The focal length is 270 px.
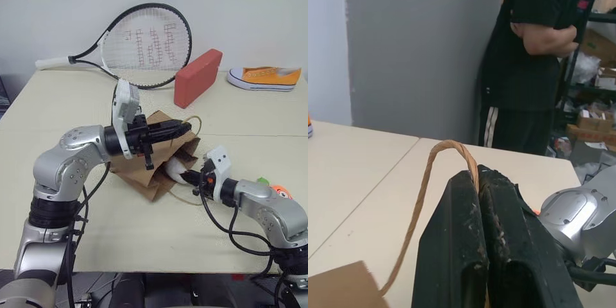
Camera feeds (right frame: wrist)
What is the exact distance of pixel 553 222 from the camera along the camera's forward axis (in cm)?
23.7

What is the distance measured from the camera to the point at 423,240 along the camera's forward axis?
0.067 m

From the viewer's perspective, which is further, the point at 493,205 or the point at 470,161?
the point at 470,161

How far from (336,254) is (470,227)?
323mm

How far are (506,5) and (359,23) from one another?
19.19 inches

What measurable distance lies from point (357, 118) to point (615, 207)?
35.70 inches

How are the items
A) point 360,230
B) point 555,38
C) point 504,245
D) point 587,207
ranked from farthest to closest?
point 555,38 > point 360,230 > point 587,207 > point 504,245

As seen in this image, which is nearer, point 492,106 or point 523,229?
point 523,229

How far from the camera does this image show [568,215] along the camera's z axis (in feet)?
0.778

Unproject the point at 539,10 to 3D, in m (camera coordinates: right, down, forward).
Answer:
(0.241, -0.444, 0.844)

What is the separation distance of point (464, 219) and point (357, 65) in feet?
3.119

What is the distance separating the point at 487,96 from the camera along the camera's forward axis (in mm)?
1041

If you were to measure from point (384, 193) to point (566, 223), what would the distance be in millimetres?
312

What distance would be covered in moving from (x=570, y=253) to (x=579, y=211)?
0.036 m

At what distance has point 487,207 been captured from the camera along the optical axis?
7.1 centimetres

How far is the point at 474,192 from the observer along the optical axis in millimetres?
75

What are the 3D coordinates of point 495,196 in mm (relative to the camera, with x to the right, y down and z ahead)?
(9, 11, 73)

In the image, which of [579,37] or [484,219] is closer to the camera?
[484,219]

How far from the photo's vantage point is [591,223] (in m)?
0.231

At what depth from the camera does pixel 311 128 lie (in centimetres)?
62.5

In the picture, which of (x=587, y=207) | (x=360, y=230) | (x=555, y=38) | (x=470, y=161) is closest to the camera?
(x=470, y=161)

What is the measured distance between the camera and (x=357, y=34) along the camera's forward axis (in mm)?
860

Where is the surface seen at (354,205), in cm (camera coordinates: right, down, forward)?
(-16.7, 8.0, 41.6)
